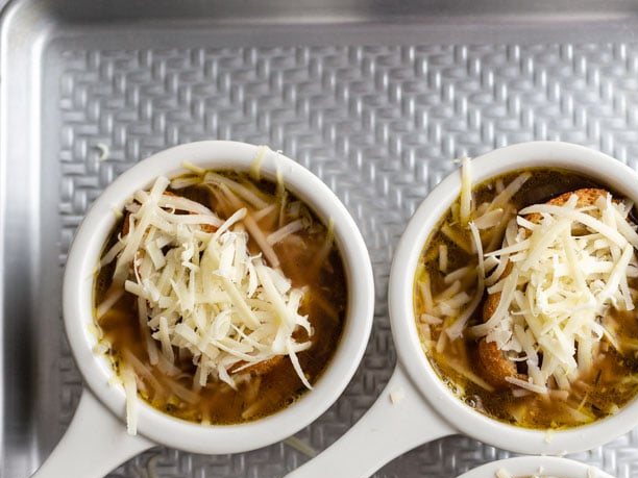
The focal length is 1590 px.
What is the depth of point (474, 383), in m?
0.641
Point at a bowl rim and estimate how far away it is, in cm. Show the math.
Pixel: (93, 251)
Edges: (102, 192), (332, 404)
Apparent span = √((332 − 102)² + (404 − 192)²) = 313 px
True span ≈ 12.4 cm
Depth = focal length × true span ÷ apparent span = 1590 × 12.4 ÷ 313 = 63.0 cm
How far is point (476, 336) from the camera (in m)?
0.640
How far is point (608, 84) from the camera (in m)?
0.697
